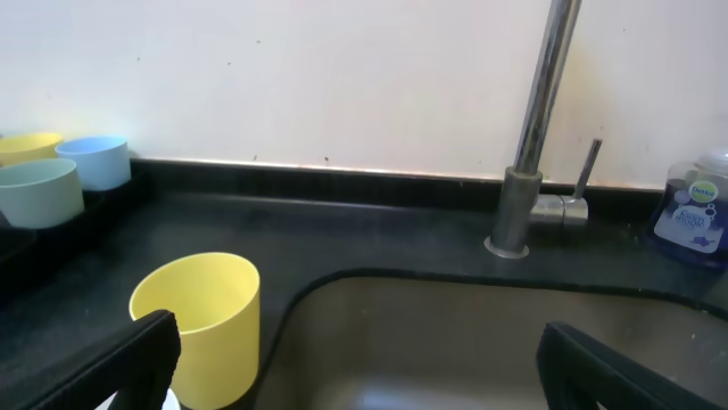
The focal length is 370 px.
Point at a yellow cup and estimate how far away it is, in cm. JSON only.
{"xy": [203, 286], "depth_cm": 26.0}
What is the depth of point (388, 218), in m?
0.471
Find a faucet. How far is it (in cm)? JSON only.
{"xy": [527, 206], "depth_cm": 37.9}
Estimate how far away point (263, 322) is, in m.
0.308
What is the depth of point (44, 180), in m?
0.358
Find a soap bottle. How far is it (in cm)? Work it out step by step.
Pixel: (688, 223)
Endpoints: (687, 162), (687, 261)
Apparent size = 261 - 162 = 99 px
Real size ≈ 11.0 cm
Depth = focal length × real size / apparent size = 370 × 11.0 / 99 = 41.1 cm
